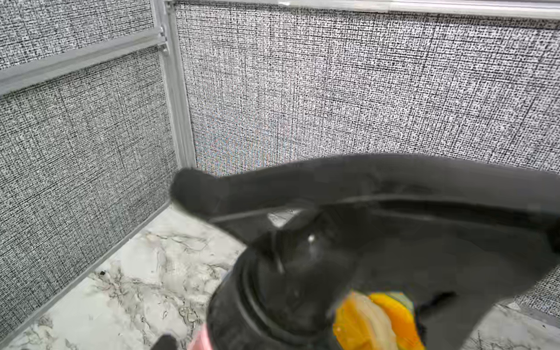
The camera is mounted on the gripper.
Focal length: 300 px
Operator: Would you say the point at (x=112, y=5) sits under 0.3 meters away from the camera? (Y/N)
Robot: N
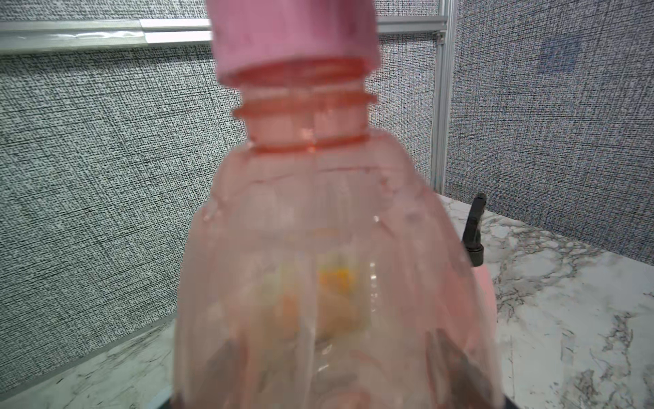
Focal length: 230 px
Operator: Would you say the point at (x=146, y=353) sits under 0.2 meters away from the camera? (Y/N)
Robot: N
